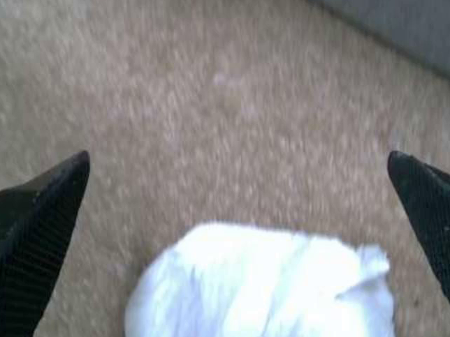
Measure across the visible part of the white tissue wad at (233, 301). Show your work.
Actual span ≈ 14.7 cm
Opposite edges: (128, 301), (393, 301)
Apparent span = 393 - 128 = 265 px
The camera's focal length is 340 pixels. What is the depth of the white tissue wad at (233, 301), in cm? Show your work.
Distance from the camera = focal length · actual span / apparent span = 340 · 14.7 / 265 = 18.9 cm
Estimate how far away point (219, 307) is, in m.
0.185
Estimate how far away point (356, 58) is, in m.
0.234
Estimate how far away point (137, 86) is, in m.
0.229
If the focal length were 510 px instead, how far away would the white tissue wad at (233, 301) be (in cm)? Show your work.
Distance from the camera = focal length · actual span / apparent span = 510 · 14.7 / 265 = 28.3 cm
